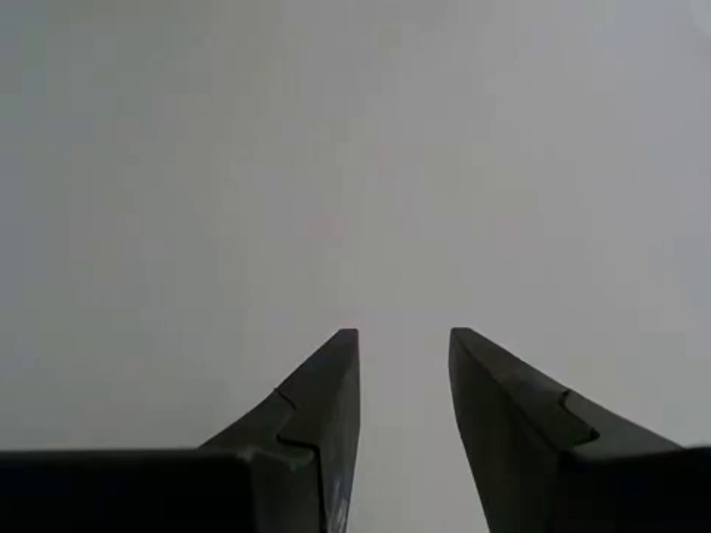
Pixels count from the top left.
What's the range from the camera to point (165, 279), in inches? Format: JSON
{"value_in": 8.7}
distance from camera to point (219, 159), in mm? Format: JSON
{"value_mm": 246}
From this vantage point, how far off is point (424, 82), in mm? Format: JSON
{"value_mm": 286}
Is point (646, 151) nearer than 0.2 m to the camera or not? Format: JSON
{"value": false}
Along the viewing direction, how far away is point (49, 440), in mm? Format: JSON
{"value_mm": 192}
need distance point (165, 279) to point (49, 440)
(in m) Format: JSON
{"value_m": 0.079}
